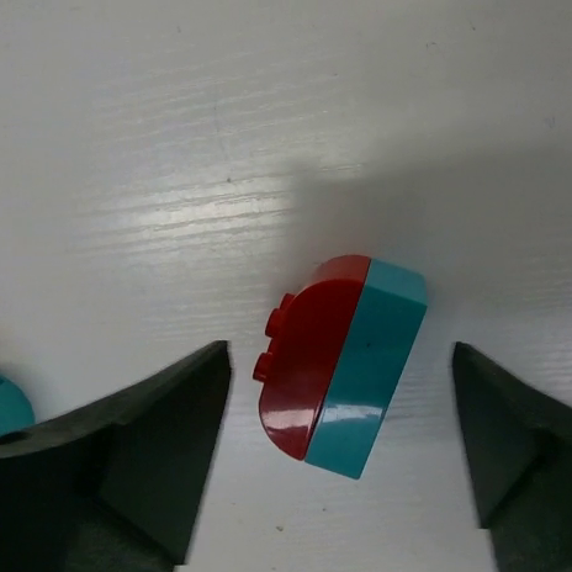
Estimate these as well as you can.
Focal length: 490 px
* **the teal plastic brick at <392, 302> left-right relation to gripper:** Right.
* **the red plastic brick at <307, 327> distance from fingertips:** 0.6 in.
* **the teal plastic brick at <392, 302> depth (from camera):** 5.3 in.
